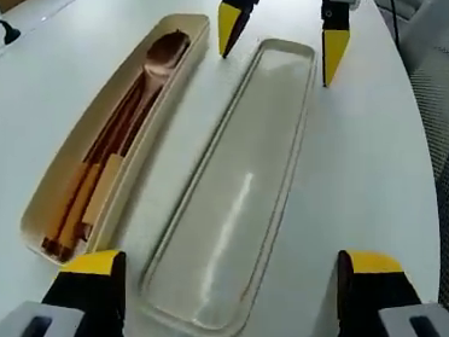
The physical width of the long translucent plastic lid at <232, 189> comes out to 2.2 inches.
Measured from the camera, the closer of the beige oblong cutlery case at <69, 213> and the brown wooden spoon at <159, 62> is the beige oblong cutlery case.
The vector from the beige oblong cutlery case at <69, 213> to the brown wooden spoon at <159, 62> has a length of 5.1 inches.
